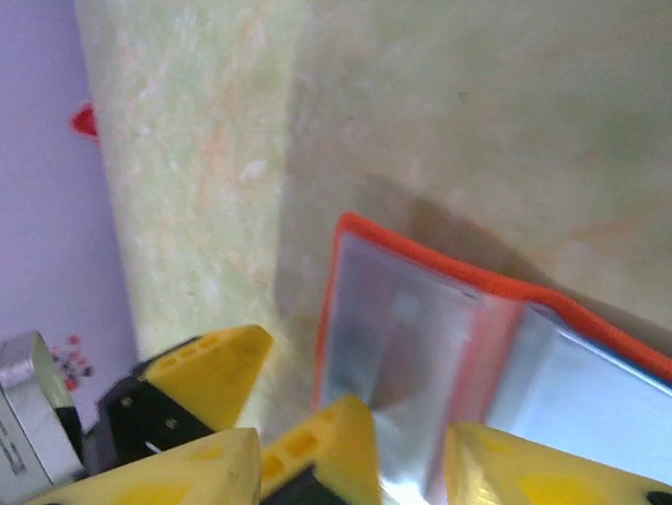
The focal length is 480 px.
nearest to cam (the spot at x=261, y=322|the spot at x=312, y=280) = the spot at x=312, y=280
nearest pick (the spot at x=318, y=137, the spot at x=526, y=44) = the spot at x=526, y=44
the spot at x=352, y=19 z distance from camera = 6.8 inches
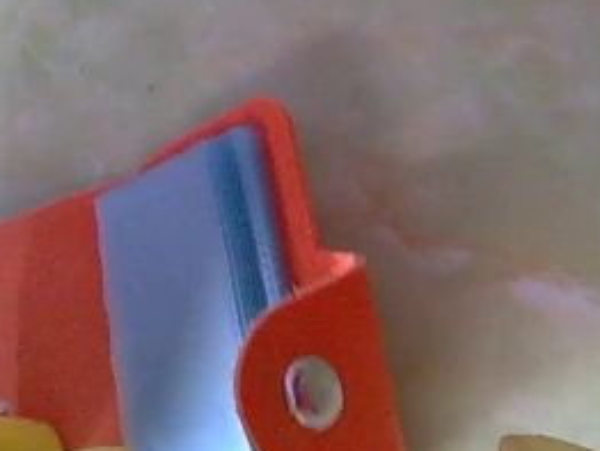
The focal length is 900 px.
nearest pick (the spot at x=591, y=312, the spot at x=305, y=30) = the spot at x=591, y=312
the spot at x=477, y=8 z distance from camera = 6.3 inches
